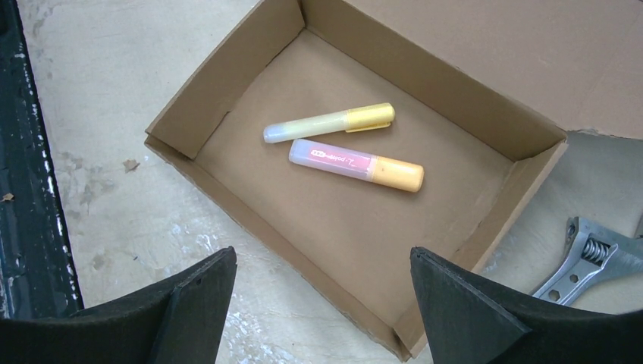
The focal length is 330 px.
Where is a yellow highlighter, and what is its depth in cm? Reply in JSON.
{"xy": [367, 117], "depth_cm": 28.9}
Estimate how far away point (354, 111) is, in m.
0.292
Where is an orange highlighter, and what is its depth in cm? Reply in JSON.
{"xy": [389, 172], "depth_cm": 27.7}
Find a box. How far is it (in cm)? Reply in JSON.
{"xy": [311, 60], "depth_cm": 33.0}
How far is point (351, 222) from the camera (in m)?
0.290
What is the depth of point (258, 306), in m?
0.283
